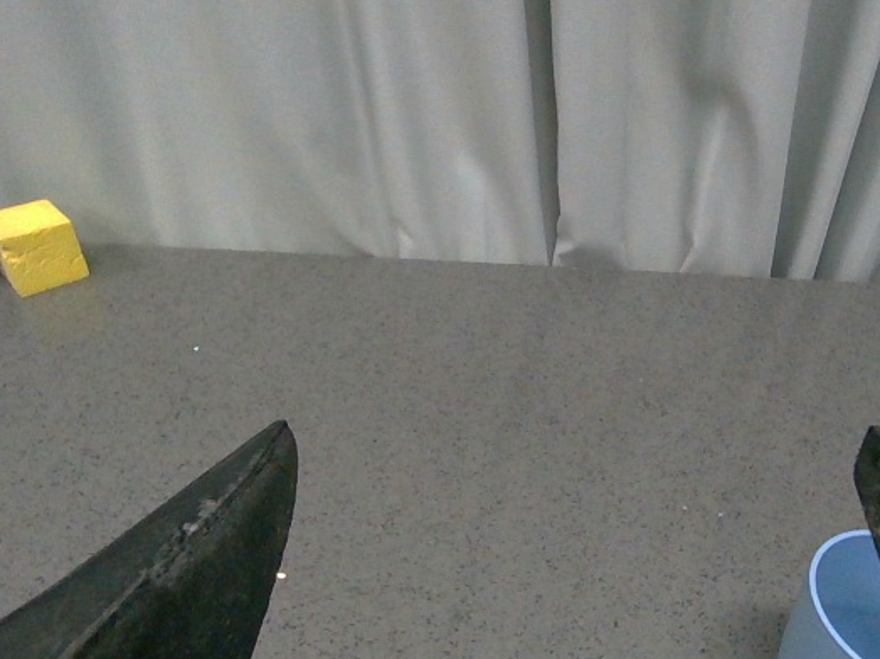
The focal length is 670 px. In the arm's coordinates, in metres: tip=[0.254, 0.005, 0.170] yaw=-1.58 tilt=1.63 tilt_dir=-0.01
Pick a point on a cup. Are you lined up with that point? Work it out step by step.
Cup: pixel (847, 651)
Where the gripper would land if lowered vertically: below the picture
Offset right in the picture ≈ 0.122 m
Offset up in the picture ≈ 0.088 m
Picture right, in the arm's axes = (cos(yaw), sin(yaw)) = (cos(-1.58), sin(-1.58)) = (-0.009, -1.000)
Picture up, in the arm's axes = (-sin(yaw), cos(yaw)) = (1.000, -0.009)
Move = offset right × picture right + offset up × picture up = 0.122 × (-0.009, -1.000) + 0.088 × (1.000, -0.009) = (0.087, -0.123) m
Goal = tip + move = (0.254, 0.005) + (0.087, -0.123) = (0.341, -0.118) m
Distance to move = √(0.087² + (-0.123)²) = 0.151 m
Lined up (within 0.02 m)? 0.151 ≥ 0.02, so no
